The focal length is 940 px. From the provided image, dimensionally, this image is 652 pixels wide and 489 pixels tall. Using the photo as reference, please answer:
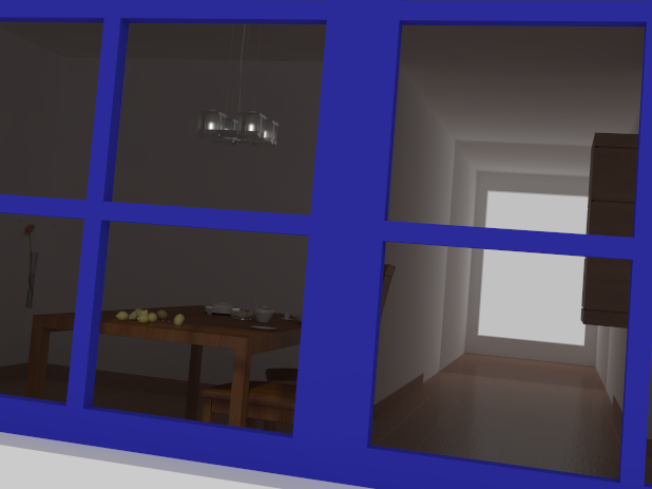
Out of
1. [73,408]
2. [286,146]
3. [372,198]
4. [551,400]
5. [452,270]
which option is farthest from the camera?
[452,270]

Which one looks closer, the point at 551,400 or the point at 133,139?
the point at 133,139

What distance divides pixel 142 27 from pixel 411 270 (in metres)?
3.06

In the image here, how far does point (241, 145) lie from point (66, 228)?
1.55 meters

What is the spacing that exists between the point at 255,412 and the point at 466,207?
850cm

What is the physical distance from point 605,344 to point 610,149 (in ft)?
16.6

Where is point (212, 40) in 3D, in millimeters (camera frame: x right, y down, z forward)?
(-778, -1397, 6332)

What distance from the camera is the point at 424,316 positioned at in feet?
28.8

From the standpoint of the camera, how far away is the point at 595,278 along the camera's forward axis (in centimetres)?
590

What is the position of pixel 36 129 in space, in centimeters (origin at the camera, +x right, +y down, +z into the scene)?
(-220, -87, 697)

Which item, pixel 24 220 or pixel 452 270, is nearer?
pixel 24 220

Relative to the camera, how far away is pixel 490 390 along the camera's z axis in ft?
29.2

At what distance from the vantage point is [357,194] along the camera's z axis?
55.9 inches

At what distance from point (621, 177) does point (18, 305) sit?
4361 mm

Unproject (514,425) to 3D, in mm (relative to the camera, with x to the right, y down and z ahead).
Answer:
(1351, 1294, 6875)

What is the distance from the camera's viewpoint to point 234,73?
6916 mm

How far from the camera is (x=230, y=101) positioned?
6918 mm

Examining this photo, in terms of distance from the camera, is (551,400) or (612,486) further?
(551,400)

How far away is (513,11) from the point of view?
1375mm

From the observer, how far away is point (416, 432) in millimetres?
6175

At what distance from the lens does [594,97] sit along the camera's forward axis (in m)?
7.33

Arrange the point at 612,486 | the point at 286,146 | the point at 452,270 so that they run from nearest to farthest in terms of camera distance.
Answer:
the point at 612,486 → the point at 286,146 → the point at 452,270

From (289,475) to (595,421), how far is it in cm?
643
